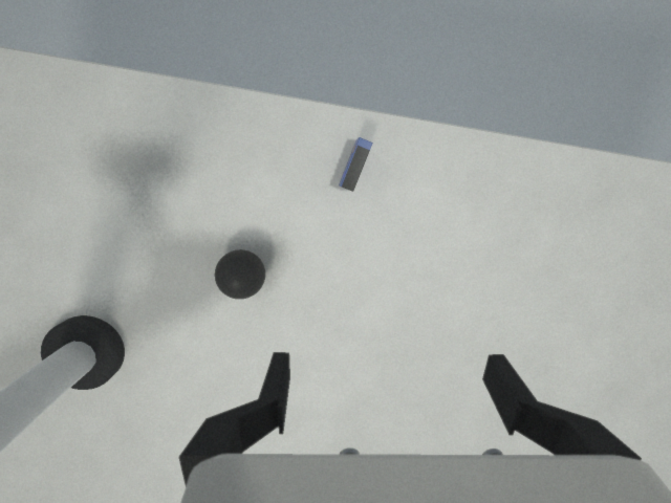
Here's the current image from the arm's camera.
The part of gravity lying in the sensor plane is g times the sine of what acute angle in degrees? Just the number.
12
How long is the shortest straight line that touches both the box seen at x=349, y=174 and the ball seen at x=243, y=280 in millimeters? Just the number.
122
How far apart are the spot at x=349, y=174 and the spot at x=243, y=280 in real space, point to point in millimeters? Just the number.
161
